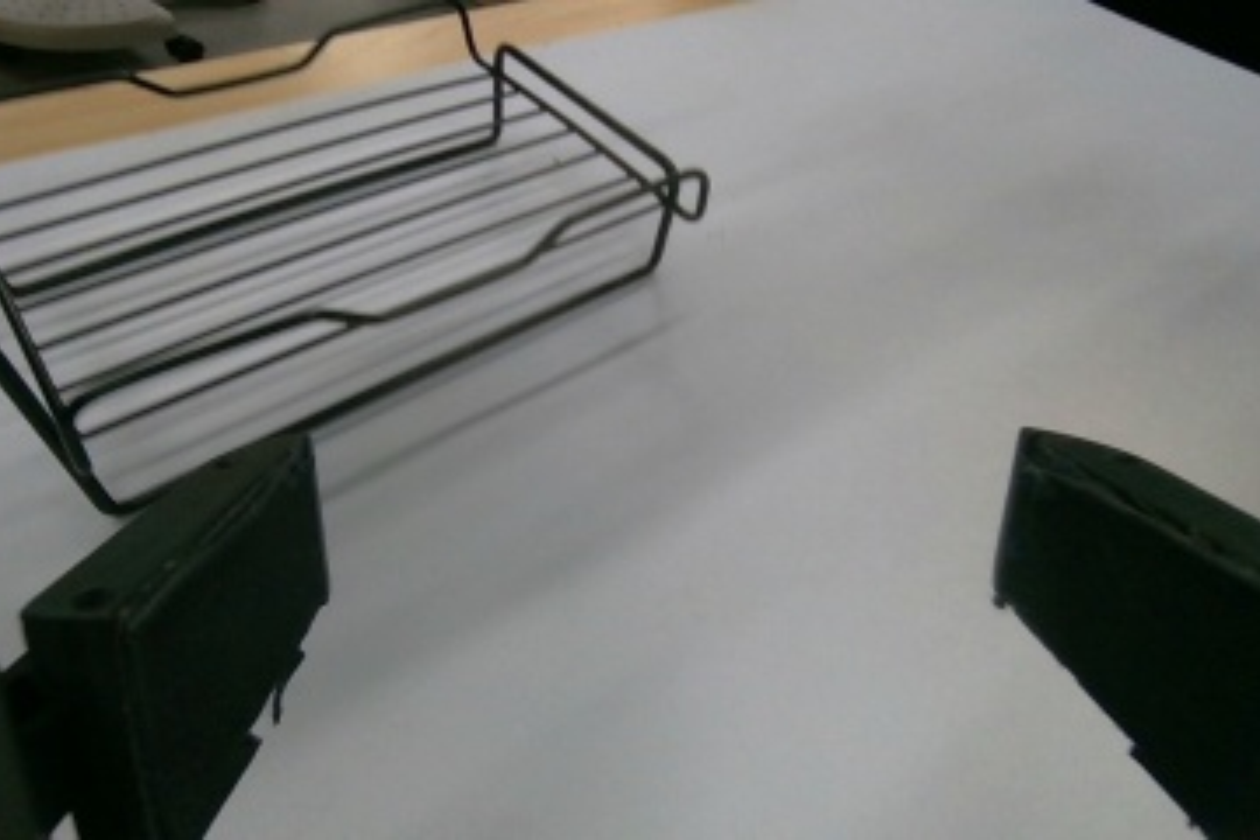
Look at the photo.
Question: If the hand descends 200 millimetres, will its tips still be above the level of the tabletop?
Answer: no

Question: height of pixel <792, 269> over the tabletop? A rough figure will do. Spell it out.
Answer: zero millimetres

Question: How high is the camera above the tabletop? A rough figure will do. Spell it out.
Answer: one hundred eighty-three millimetres

